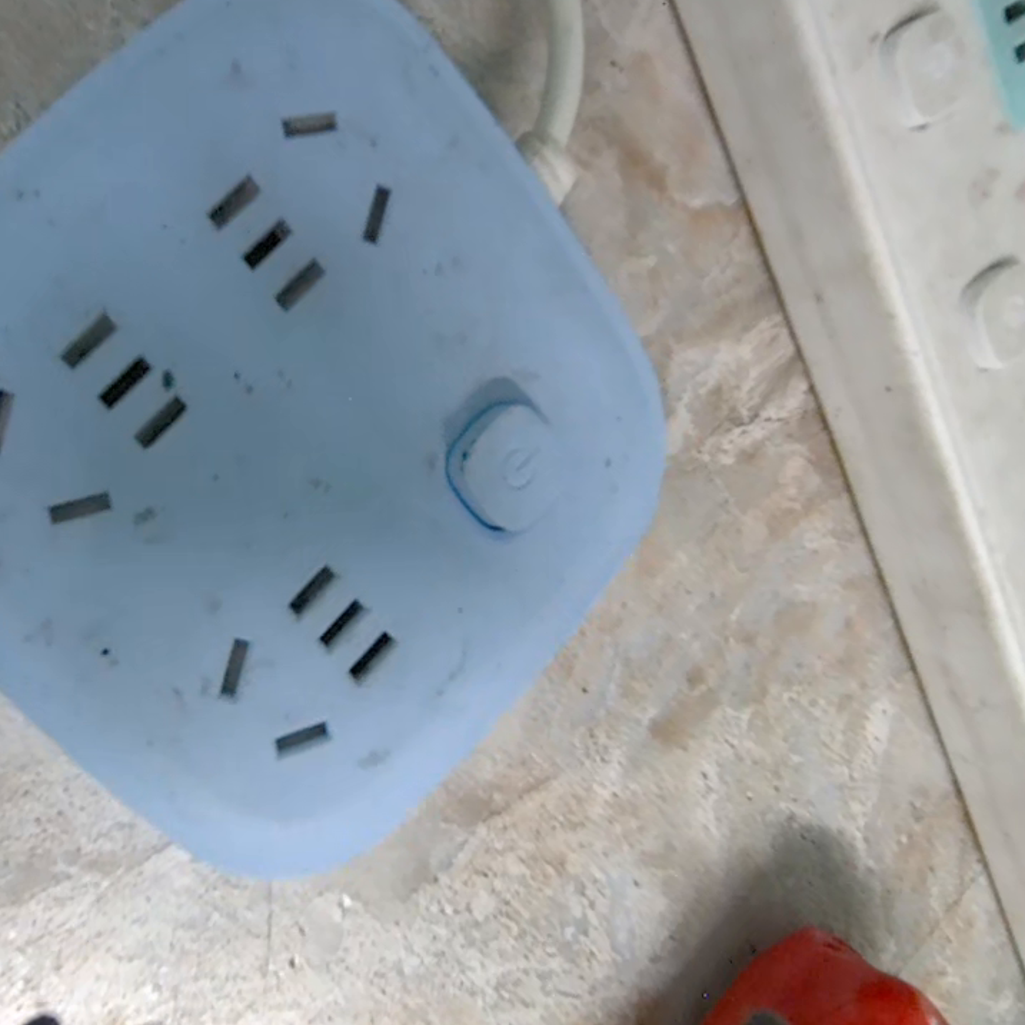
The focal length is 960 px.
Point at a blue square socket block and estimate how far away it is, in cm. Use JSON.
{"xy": [233, 418], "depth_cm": 12.5}
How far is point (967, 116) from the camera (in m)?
0.163
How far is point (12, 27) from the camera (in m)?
0.138
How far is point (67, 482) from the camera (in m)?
0.119
